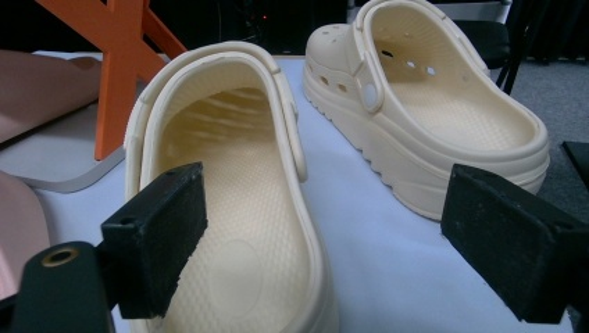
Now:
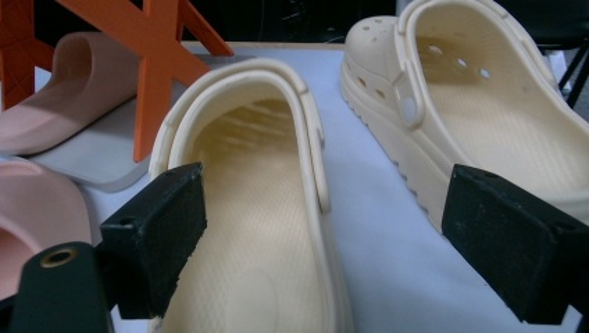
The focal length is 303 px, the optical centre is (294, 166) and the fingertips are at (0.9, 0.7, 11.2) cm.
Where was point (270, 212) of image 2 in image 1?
[246, 191]
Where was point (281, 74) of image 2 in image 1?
[254, 55]
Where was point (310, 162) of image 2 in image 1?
[286, 134]
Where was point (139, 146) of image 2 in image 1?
[102, 143]
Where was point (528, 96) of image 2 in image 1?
[467, 84]
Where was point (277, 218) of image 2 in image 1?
[254, 196]
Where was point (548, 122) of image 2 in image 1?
[485, 104]
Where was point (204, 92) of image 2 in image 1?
[180, 71]
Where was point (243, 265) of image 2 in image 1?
[223, 238]
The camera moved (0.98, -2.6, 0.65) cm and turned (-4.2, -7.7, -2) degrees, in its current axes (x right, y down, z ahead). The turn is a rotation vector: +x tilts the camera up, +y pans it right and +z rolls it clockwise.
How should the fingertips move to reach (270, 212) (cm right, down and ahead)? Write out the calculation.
Match in image 1: (246, 191)
Lens distortion: small
Without the rotation = (246, 191) rotated by (4.2, 7.7, 2) degrees = (287, 168)
Shift in y = 168 − 212 = -44 px
Pixels from centre = 168 − 166 = 2 px
Depth = (focal length × move down − pixels from centre × move ahead) / shift = (303 × (-2.6) − 2 × 0.65) / (-44) = (-787.8 − 1.3) / (-44) = -789.1 / (-44) = 17.9 cm
Right of the camera = (x − centre x) × depth / focal length = (270 − 294) × 17.9 / 303 = -1.4 cm
Down from the camera = (y − centre y) × depth / focal length = (212 − 166) × 17.9 / 303 = 2.7 cm
From the fingertips = (right, down, depth) − fingertips = (-1.4, 2.7, 17.9) − (0.9, 0.7, 11.2) = (-2.3, 2.0, 6.7) cm
Is that point where the fingertips would close? no
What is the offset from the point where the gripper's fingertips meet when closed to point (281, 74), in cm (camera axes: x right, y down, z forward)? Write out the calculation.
Match in image 1: (254, 55)
Lens distortion: small
Without the rotation = (254, 55) rotated by (4.2, 7.7, 2) degrees = (299, 29)
Shift in y = 29 − 74 = -45 px
Pixels from centre = 29 − 166 = -137 px
Depth = (focal length × move down − pixels from centre × move ahead) / shift = (303 × (-2.6) − (-137) × 0.65) / (-45) = (-787.8 − (-89.05)) / (-45) = -698.75 / (-45) = 15.5 cm
Right of the camera = (x − centre x) × depth / focal length = (281 − 294) × 15.5 / 303 = -0.7 cm
Down from the camera = (y − centre y) × depth / focal length = (74 − 166) × 15.5 / 303 = -4.7 cm
From the fingertips = (right, down, depth) − fingertips = (-0.7, -4.7, 15.5) − (0.9, 0.7, 11.2) = (-1.6, -5.4, 4.3) cm
Is that point where the fingertips would close? no
